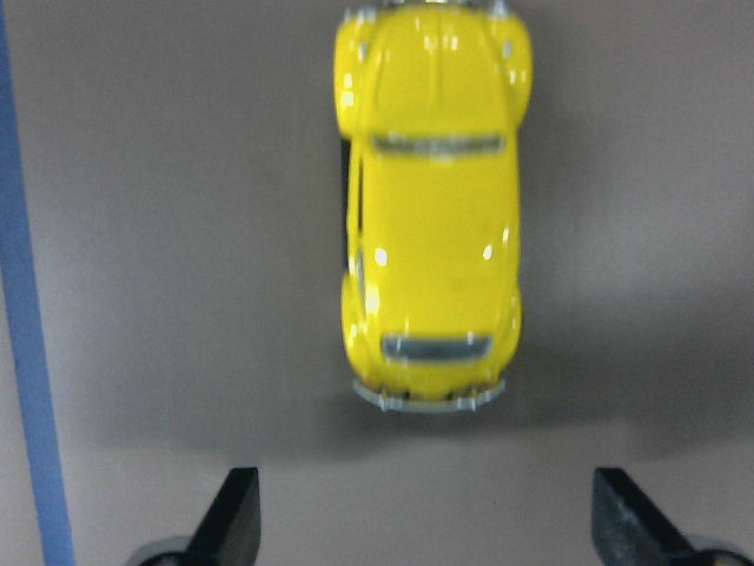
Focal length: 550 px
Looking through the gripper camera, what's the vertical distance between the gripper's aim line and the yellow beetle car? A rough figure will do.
up by 3 inches
